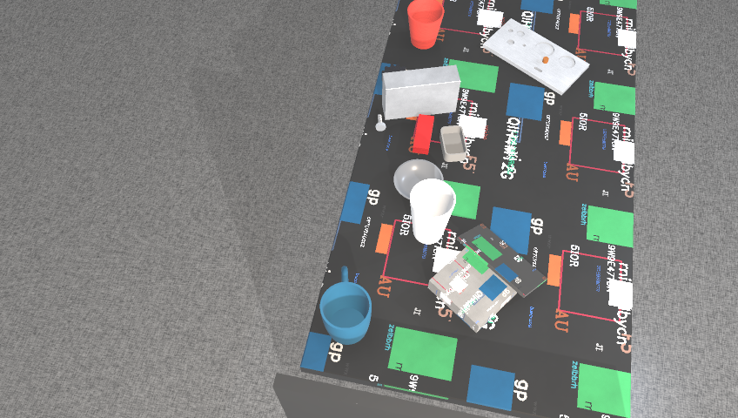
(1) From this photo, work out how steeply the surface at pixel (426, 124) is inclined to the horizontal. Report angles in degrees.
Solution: ~0 deg
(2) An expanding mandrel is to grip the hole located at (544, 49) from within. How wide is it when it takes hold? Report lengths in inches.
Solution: ~1.6 in
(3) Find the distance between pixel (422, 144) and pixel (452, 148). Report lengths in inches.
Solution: ~2.3 in
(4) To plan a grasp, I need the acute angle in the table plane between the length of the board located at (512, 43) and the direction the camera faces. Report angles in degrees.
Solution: ~48 deg
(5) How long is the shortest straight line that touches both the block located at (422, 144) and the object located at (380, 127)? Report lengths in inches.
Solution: ~2.3 in
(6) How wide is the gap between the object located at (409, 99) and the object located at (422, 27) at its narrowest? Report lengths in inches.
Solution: ~4.7 in
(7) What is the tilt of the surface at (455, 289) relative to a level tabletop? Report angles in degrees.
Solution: ~0 deg
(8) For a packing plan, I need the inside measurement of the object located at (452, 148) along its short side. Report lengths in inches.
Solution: ~1.4 in
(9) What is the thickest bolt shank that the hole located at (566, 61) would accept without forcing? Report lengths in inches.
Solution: ~1.3 in
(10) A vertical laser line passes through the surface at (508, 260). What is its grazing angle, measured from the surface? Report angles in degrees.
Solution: ~60 deg
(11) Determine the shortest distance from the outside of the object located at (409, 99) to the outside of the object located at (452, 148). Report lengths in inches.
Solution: ~1.9 in
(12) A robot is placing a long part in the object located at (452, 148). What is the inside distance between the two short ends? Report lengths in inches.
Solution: ~2.4 in
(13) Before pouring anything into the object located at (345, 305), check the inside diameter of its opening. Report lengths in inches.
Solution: ~2.8 in
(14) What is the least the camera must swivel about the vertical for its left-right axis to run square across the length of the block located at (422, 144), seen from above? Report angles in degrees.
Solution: ~11 deg
